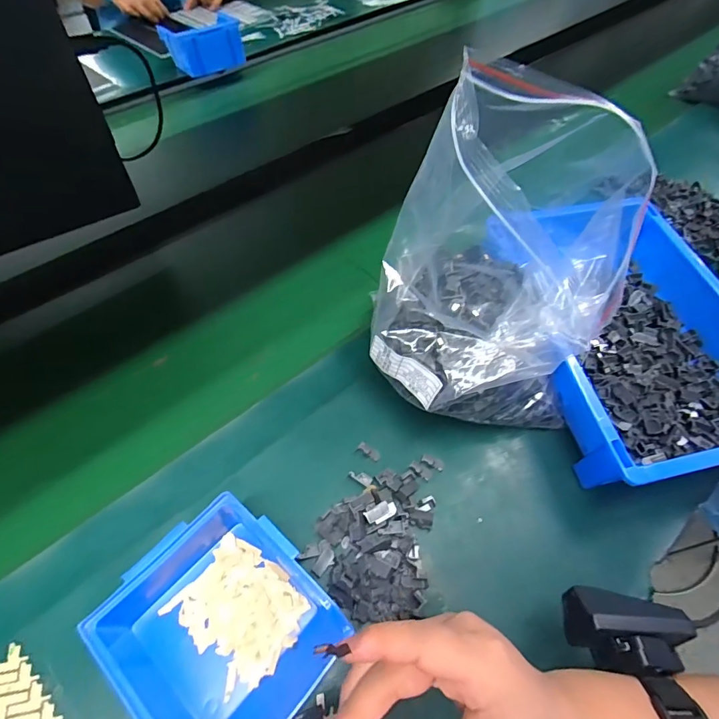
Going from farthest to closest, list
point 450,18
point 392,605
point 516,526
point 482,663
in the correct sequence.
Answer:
point 450,18 > point 516,526 > point 392,605 > point 482,663

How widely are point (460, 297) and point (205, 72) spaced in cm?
71.7

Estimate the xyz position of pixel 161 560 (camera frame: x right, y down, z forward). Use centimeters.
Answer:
(-13.7, 13.9, 30.1)

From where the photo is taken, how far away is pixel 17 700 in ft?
1.003

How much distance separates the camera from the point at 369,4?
102.5cm

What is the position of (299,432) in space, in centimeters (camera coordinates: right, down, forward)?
(-5.7, 6.9, 41.3)

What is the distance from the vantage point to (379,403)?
0.442 metres

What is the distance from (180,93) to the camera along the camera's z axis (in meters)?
0.788

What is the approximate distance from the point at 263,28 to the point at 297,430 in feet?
3.159

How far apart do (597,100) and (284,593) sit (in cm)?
39.2

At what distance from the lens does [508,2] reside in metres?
1.201

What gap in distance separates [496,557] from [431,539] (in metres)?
0.058

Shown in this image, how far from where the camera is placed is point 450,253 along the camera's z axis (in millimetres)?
442

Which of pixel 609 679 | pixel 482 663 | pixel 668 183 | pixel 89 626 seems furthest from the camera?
pixel 668 183

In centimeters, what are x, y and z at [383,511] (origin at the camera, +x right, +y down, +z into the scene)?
(2.0, 12.8, 36.7)

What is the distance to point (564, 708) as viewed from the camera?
0.695 ft

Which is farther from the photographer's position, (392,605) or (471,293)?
(471,293)

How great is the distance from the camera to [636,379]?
1.407 ft

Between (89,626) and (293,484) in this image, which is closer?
(89,626)

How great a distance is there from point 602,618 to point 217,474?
0.310 m

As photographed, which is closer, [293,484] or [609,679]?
[609,679]

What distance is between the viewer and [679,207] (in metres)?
0.594

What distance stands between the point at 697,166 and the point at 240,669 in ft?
2.950
